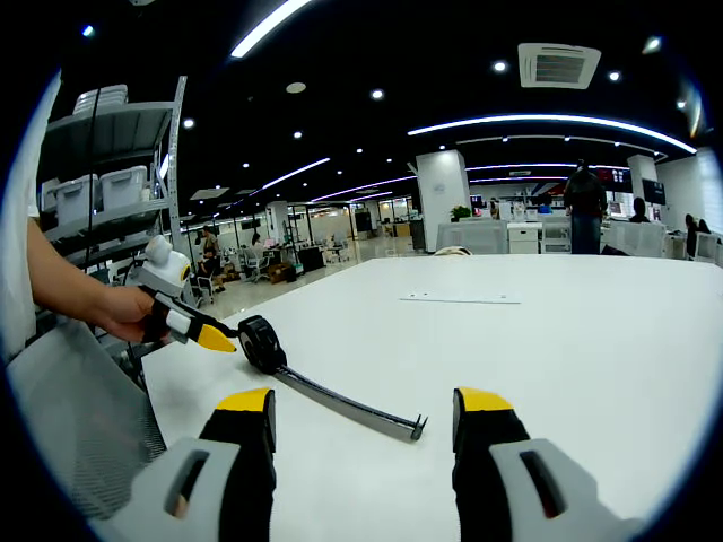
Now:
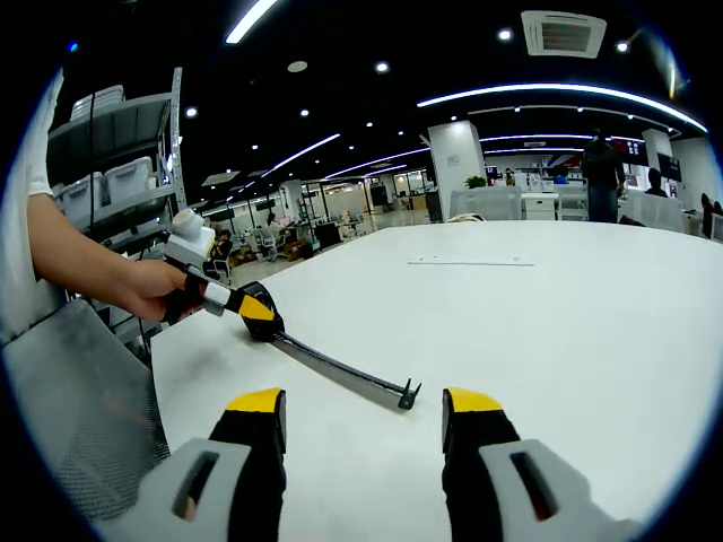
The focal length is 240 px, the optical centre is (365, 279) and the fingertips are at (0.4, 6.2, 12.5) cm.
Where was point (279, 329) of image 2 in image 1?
[282, 362]
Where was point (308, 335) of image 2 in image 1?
[312, 371]
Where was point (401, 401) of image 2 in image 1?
[412, 434]
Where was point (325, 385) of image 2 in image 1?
[333, 418]
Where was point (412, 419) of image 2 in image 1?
[421, 447]
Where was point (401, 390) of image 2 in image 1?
[412, 424]
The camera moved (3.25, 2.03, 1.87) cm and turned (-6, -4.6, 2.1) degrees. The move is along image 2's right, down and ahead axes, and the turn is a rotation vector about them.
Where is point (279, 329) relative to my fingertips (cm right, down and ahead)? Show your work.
Same point in image 1: (282, 362)
Lens distortion: too large to triangulate
Depth by eye ≈ 34.8 cm
Right of the camera ≈ -13.2 cm
Down from the camera ≈ 7.7 cm
Offset = (right, down, depth) - fingertips = (-13.2, 7.7, 34.8) - (0.4, 6.2, 12.5) = (-13.6, 1.5, 22.3) cm
Between the fingers? no
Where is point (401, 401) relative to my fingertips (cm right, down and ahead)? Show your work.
Same point in image 1: (412, 434)
Lens distortion: too large to triangulate
Depth by eye ≈ 17.2 cm
Right of the camera ≈ 2.9 cm
Down from the camera ≈ 9.7 cm
Offset = (right, down, depth) - fingertips = (2.9, 9.7, 17.2) - (0.4, 6.2, 12.5) = (2.5, 3.5, 4.7) cm
Between the fingers? no
